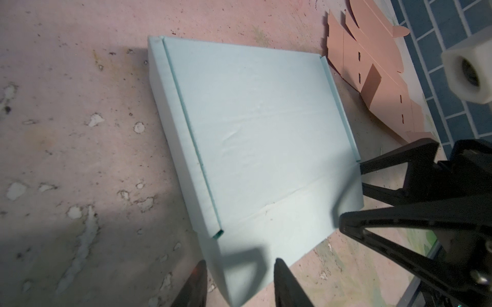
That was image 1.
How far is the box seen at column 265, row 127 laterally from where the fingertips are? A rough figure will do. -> 0.02 metres to the right
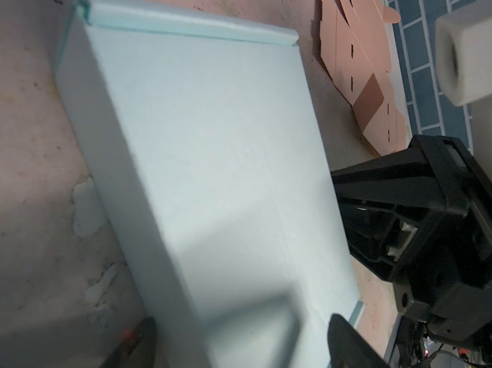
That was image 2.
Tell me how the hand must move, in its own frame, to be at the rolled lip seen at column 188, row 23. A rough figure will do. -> 0.02 metres to the left; 0.10 metres up; 0.03 metres forward
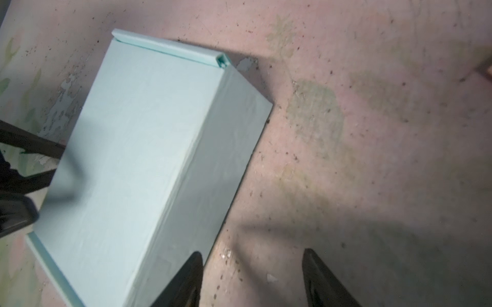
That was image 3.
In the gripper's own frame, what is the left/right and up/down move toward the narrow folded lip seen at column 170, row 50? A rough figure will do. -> 0.04 metres to the left; 0.10 metres up
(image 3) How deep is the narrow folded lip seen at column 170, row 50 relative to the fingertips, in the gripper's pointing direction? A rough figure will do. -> 0.06 metres
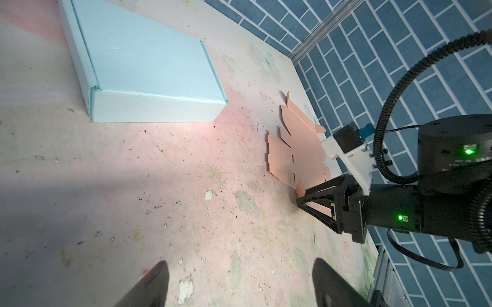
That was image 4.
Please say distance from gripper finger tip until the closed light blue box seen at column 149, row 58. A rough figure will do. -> 0.21 metres
